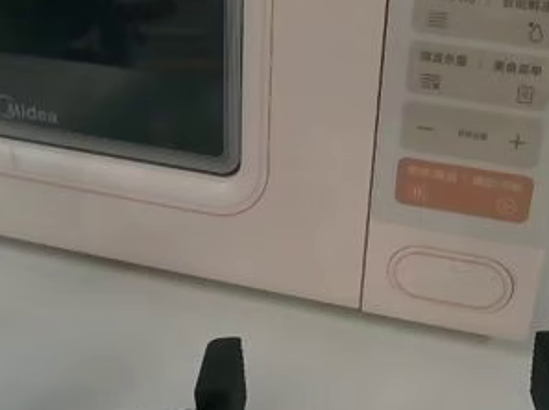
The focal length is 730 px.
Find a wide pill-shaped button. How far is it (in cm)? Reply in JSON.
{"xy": [448, 277], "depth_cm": 33.9}
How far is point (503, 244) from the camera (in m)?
0.33
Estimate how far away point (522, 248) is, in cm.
32.6
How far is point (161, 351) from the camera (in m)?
0.34
